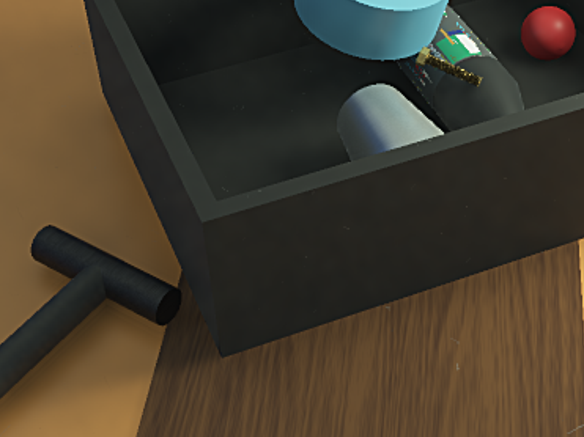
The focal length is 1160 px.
* **range to the bolt at (446, 66):** 82cm
* **depth gap pixel (424, 24) vs pixel (422, 148):** 14cm
* **more remote of pixel (257, 106) and pixel (151, 318):** pixel (257, 106)
